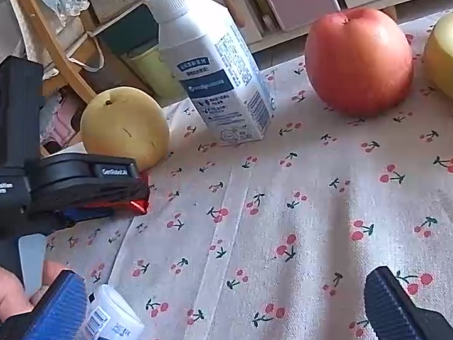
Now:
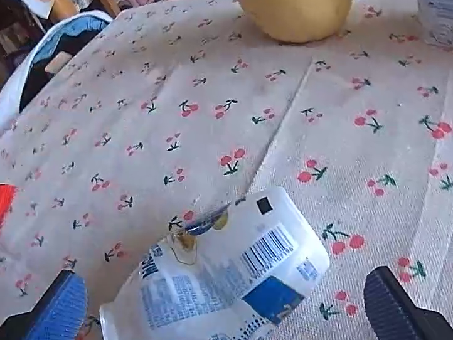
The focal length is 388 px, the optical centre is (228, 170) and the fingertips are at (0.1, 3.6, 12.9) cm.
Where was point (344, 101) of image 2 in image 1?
[161, 212]
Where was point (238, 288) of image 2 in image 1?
out of view
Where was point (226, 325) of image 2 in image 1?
out of view
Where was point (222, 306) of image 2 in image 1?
out of view
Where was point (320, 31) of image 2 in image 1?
[149, 161]
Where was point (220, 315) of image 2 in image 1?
out of view
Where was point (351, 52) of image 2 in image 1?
[171, 170]
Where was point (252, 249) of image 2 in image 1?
[86, 321]
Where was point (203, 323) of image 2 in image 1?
out of view
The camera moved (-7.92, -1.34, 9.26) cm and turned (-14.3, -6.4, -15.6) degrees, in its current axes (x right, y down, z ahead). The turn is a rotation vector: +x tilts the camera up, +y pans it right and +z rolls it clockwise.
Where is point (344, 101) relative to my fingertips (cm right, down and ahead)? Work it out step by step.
In image 1: (161, 212)
Lens distortion: small
Corrected for the turn = (161, 212) rotated by (14.3, 6.4, 15.6) degrees = (209, 102)
Parallax in x = 209 - 344 = -135 px
Pixels from centre = 209 - 228 = -19 px
Depth = (focal length × move right - pixels from centre × move ahead) / parallax = (388 × (-7.92) - (-19) × 9.26) / (-135) = (-3072.96 - (-175.94)) / (-135) = -2897.02 / (-135) = 21.5 cm
Right of the camera ≈ 6.7 cm
Down from the camera ≈ -4.0 cm
Offset = (right, down, depth) - fingertips = (6.7, -4.0, 21.5) - (0.1, 3.6, 12.9) = (6.6, -7.6, 8.6) cm
Would the fingertips close on that exact spot? no
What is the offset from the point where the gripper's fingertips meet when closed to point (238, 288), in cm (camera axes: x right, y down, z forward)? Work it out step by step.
In image 1: out of view, so can't triangulate
Depth ≈ 12.5 cm
Right of the camera ≈ 0.3 cm
Down from the camera ≈ 4.0 cm
Offset = (right, down, depth) - fingertips = (0.3, 4.0, 12.5) - (0.1, 3.6, 12.9) = (0.2, 0.4, -0.4) cm
Would the fingertips close on that exact spot? yes
